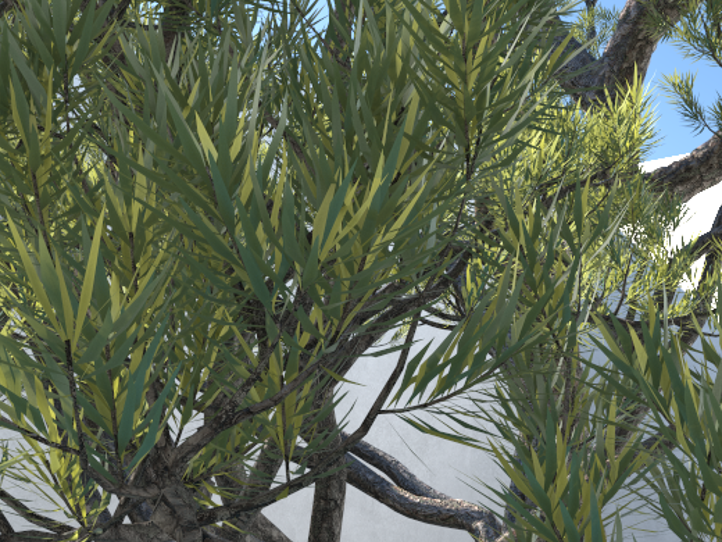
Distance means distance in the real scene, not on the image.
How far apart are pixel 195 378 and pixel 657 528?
18.3 ft

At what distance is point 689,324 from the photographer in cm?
155

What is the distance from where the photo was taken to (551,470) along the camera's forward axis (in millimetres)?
262

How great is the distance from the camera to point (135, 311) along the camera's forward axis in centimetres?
21

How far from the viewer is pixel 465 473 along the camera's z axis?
5886 millimetres

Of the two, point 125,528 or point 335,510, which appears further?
point 335,510

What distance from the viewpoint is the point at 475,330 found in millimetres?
300

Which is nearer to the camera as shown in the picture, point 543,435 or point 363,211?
point 363,211

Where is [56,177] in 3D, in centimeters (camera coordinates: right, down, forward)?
(-7, -2, 29)

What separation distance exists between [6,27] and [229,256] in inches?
4.0

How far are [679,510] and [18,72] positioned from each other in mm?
226

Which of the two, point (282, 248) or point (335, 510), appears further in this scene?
point (335, 510)

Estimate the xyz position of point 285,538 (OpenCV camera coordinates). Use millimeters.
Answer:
(-66, 230, 1045)

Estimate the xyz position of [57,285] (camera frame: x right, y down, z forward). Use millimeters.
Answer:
(-48, 3, 197)

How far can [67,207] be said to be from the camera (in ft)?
1.55

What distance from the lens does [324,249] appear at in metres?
0.24

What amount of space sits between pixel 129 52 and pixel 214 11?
15 cm

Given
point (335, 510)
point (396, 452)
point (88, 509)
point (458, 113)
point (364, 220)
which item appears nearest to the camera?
point (364, 220)

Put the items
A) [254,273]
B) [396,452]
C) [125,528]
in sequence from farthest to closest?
[396,452] → [125,528] → [254,273]

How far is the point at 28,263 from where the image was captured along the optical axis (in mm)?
209

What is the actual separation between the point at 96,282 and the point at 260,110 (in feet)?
0.38

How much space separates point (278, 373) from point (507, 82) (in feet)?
0.28

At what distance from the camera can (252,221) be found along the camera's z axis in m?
0.23
